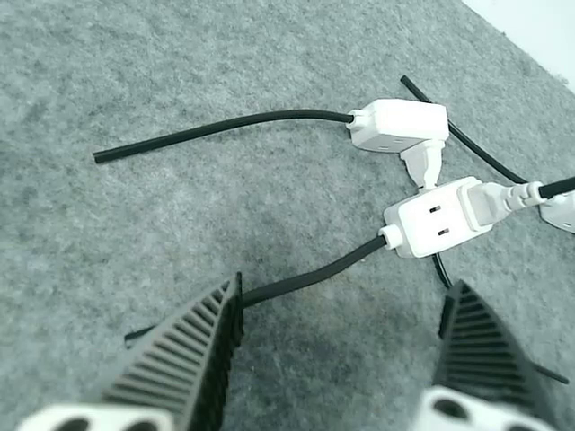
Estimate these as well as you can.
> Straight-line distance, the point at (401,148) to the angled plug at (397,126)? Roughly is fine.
24 mm.
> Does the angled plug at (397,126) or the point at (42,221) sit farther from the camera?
The angled plug at (397,126).
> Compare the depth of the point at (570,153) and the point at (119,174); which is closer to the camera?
The point at (119,174).
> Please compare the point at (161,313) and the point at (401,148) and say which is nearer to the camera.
The point at (161,313).
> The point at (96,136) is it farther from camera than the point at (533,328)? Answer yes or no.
No.
